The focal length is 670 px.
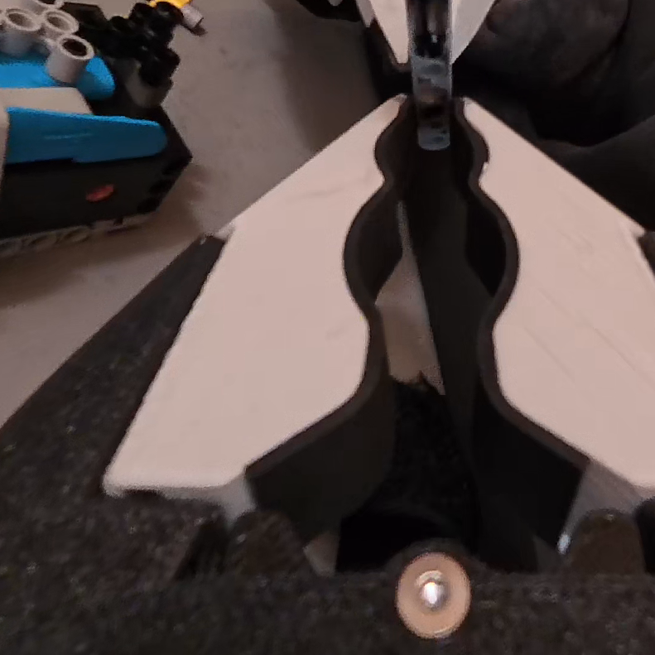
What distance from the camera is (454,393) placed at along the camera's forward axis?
22.2 centimetres

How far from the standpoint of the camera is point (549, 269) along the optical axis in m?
0.085

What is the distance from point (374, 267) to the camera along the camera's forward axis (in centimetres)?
10.3

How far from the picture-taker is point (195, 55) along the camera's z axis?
0.811 ft

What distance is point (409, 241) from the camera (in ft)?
0.849

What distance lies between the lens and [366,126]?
0.114m

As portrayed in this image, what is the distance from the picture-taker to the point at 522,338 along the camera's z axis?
0.257ft

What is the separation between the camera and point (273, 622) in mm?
58

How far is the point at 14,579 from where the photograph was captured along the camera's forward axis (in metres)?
0.068
